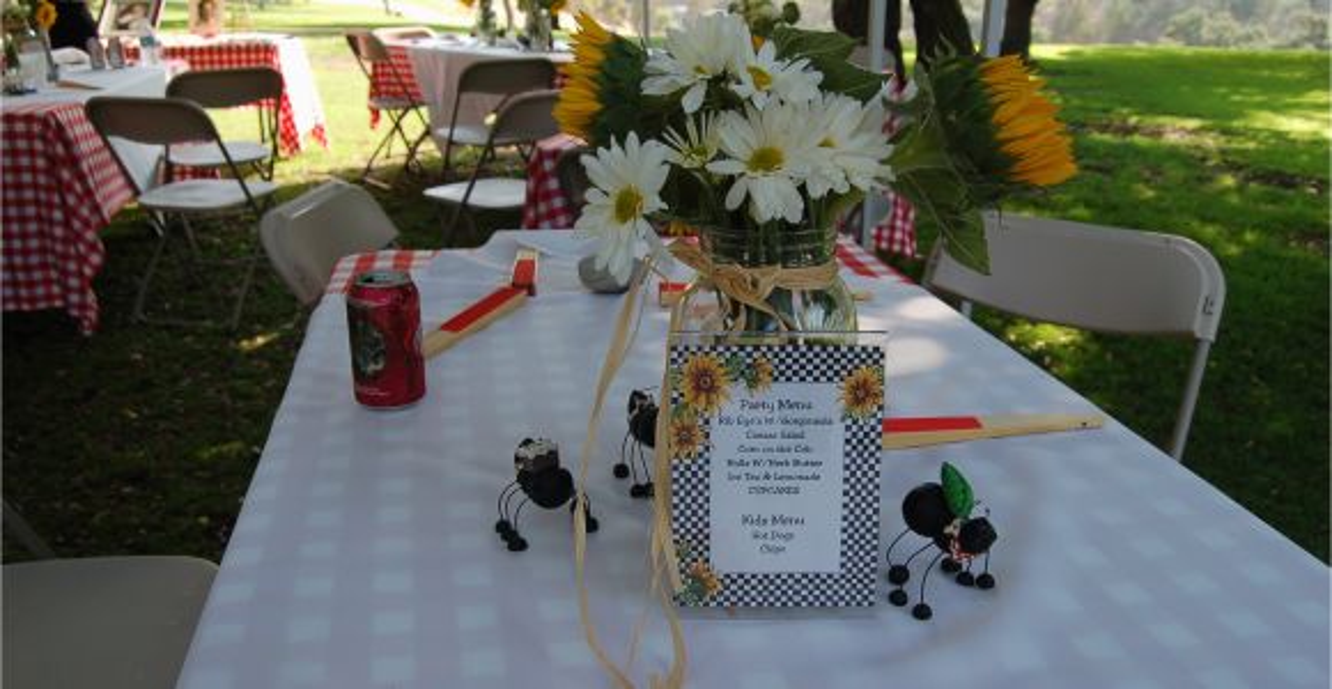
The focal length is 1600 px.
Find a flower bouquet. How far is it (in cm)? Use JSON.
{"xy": [791, 152], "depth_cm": 98.0}
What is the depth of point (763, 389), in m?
1.03
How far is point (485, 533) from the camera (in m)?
1.18
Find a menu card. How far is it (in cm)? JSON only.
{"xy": [775, 471], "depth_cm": 104.9}
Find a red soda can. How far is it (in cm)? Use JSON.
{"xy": [384, 338], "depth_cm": 136.6}
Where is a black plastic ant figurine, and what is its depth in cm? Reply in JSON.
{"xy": [945, 536], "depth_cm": 109.9}
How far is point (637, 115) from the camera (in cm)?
108.9
